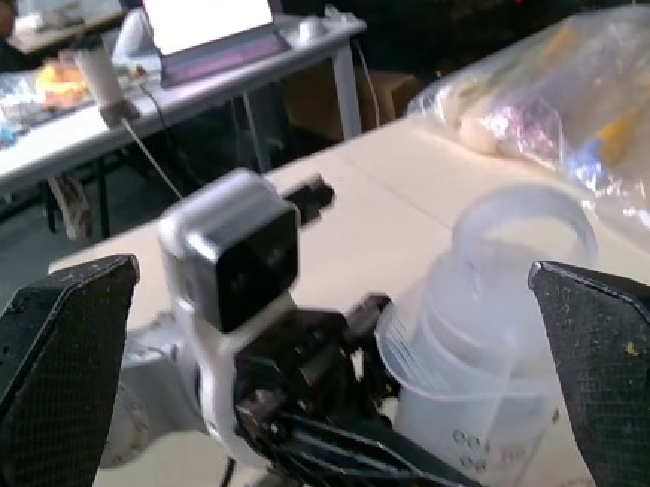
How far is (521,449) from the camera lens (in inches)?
6.99

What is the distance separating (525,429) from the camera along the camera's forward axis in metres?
0.17

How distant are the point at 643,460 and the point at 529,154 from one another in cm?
58.6

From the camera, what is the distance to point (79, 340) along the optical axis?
7.5 cm

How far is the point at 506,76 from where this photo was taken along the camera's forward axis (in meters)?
0.72

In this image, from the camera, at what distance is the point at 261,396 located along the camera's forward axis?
21.0cm

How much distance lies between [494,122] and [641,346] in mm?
609

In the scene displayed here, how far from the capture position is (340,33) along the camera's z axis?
156.9cm

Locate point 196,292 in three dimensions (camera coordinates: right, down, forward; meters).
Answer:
(-0.046, 0.018, 0.210)

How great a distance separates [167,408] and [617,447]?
0.743 ft

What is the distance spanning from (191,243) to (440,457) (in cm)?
10.6

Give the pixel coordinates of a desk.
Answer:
(49, 142)

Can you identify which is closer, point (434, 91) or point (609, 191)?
point (609, 191)

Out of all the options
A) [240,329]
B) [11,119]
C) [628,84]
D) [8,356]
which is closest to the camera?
[8,356]

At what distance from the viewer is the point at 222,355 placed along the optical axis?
22.2 cm

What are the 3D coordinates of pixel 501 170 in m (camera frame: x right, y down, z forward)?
(0.191, -0.080, 0.655)

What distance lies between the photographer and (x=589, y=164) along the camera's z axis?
57.4 centimetres

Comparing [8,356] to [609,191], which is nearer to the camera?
[8,356]
